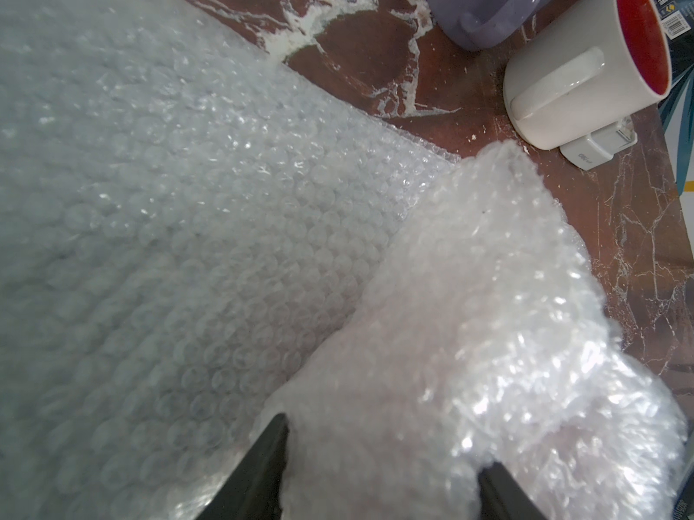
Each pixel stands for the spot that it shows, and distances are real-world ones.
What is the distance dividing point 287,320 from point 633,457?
0.126 m

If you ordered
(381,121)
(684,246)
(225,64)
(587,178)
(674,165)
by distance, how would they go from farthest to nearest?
(674,165), (684,246), (587,178), (381,121), (225,64)

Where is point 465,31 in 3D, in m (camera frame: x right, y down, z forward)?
(0.084, -0.150, 0.198)

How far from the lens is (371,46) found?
0.601 feet

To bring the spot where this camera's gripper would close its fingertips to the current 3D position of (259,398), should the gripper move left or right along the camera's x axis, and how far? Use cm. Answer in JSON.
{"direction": "left", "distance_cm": 4.4}

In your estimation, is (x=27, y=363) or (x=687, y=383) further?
(x=687, y=383)

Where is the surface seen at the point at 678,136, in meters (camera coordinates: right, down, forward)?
(0.523, -0.183, 0.422)

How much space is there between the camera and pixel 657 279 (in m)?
0.334

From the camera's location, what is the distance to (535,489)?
78mm

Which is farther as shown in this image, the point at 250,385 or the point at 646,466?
the point at 250,385

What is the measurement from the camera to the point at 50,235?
0.106m

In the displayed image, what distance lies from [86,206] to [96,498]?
0.302 feet

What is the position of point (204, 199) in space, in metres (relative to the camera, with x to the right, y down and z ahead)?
(-0.059, -0.024, 0.127)

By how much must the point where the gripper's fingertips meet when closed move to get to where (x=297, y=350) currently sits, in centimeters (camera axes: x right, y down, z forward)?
(-2.9, -1.1, 4.0)

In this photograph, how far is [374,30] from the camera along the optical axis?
186 mm

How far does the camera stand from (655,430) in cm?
8.1

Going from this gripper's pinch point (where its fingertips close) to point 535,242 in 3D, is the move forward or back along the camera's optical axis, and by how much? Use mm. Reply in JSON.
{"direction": "back", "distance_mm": 22}

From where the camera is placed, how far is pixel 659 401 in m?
0.080

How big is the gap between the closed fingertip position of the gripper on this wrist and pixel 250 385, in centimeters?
5.5

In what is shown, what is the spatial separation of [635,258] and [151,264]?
17.84 inches

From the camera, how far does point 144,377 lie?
0.112m

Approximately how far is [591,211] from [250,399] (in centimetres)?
34.5

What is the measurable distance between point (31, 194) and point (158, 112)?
50 millimetres

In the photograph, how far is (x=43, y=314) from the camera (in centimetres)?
10.3

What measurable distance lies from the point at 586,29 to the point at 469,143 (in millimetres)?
91

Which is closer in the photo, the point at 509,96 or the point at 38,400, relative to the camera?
the point at 38,400

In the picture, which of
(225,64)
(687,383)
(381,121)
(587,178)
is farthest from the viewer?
(687,383)
